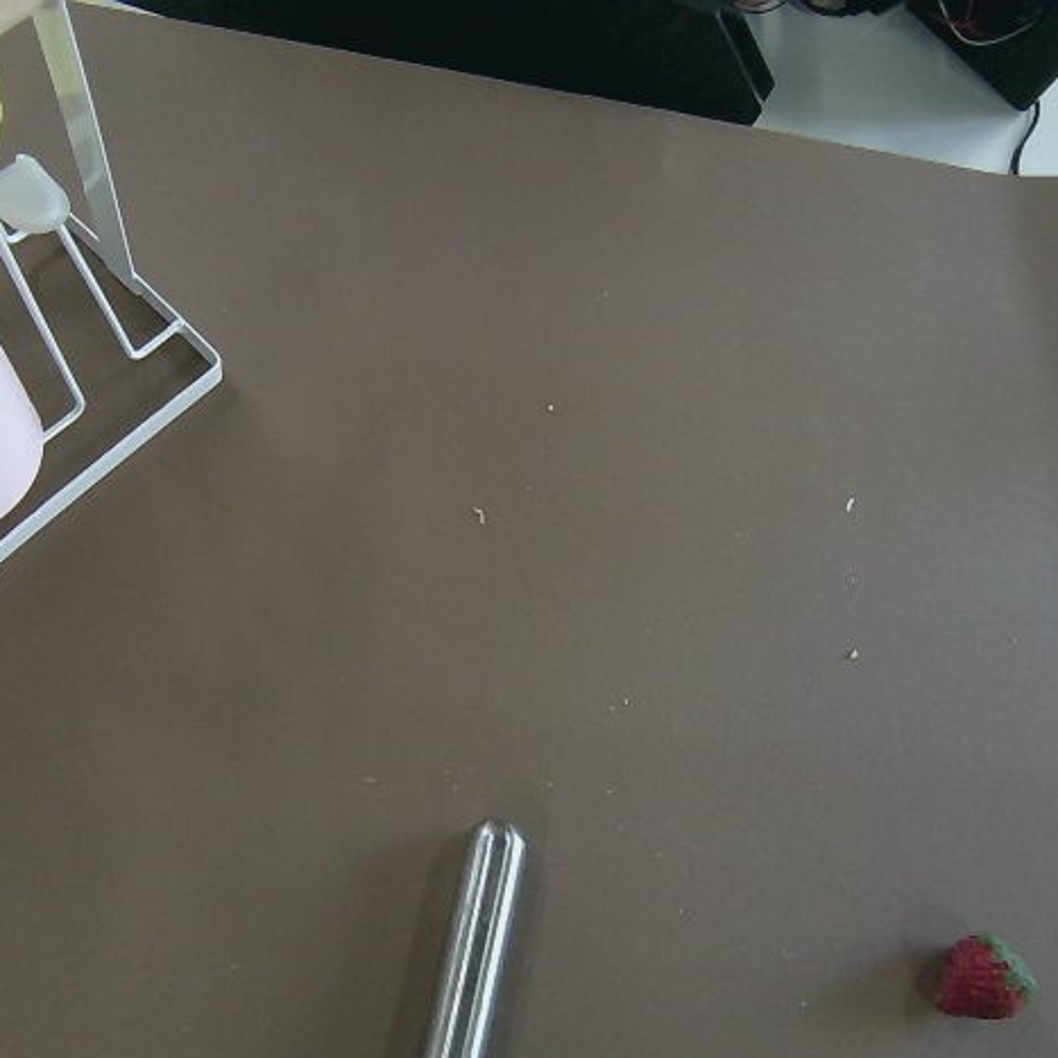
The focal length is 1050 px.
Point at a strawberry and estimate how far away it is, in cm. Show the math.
Position in the image: (986, 984)
Endpoints: (980, 1017), (999, 940)
Span in pixels = sqrt((999 - 980)^2 + (1017 - 940)^2) = 79 px
Physical span ≈ 3.2 cm
Depth = focal length * physical span / span in pixels = 1050 * 3.2 / 79 = 42.5 cm
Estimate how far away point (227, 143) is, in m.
0.50
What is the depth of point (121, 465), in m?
0.45
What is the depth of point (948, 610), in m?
0.48
